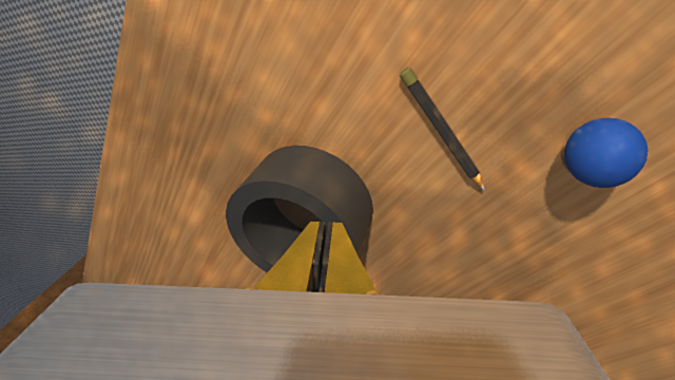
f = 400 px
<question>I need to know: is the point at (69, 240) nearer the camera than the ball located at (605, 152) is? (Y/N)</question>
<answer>N</answer>
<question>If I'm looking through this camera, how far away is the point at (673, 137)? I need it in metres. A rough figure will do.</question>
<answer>0.21m</answer>
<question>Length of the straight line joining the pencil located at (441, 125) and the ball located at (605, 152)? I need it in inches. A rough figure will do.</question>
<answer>3in</answer>
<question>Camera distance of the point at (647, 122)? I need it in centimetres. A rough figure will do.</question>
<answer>21cm</answer>
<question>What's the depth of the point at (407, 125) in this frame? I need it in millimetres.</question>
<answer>261mm</answer>
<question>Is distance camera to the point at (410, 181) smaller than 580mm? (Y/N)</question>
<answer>Y</answer>
